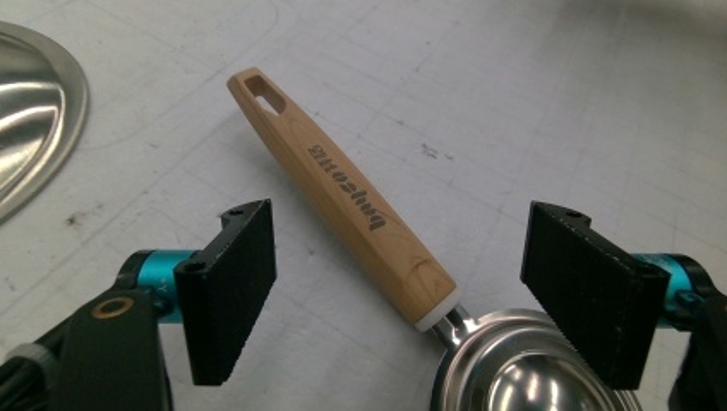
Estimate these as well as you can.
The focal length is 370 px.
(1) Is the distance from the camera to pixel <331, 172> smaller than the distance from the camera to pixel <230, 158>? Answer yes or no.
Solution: yes
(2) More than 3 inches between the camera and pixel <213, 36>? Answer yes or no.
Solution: yes
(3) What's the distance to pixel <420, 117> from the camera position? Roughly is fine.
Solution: 7 inches
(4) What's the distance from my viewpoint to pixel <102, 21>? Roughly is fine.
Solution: 8 inches
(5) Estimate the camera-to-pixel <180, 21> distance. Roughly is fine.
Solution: 8 inches
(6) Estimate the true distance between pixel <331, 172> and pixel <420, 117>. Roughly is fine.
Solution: 3 inches
